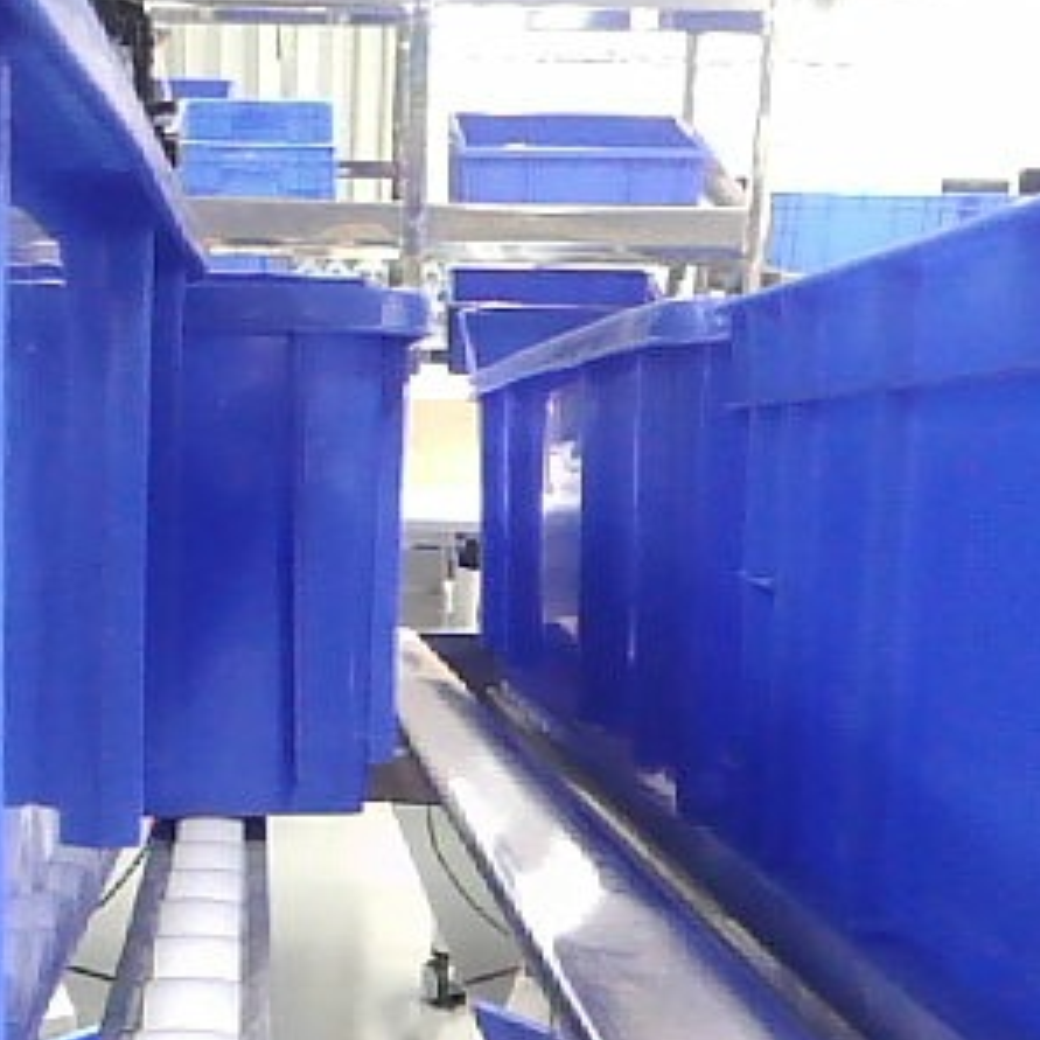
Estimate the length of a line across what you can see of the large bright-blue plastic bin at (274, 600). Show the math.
Actual size ≈ 17.9 cm
Endpoints: (258, 811), (299, 280)
Size in pixels = √((299 - 258)² + (811 - 280)²) = 533 px
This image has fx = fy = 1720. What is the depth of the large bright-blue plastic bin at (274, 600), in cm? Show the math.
Distance from the camera = focal length × actual size / size in pixels = 1720 × 17.9 / 533 = 57.8 cm
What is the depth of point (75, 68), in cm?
26.0
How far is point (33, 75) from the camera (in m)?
0.254
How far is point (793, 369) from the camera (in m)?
0.450
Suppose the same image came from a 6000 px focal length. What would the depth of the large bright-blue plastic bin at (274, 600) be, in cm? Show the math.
Distance from the camera = focal length × actual size / size in pixels = 6000 × 17.9 / 533 = 201.5 cm
